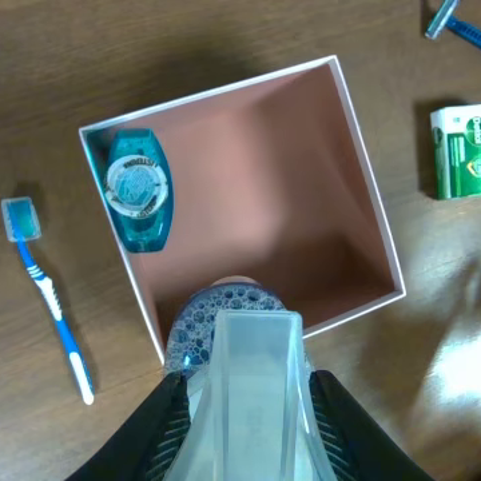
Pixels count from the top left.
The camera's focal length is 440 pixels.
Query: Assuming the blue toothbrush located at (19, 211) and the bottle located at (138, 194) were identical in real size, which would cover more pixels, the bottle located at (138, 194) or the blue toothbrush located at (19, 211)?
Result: the bottle
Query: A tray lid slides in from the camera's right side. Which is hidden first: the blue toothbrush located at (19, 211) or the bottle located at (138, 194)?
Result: the bottle
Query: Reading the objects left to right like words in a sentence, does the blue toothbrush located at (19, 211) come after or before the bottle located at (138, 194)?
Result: before
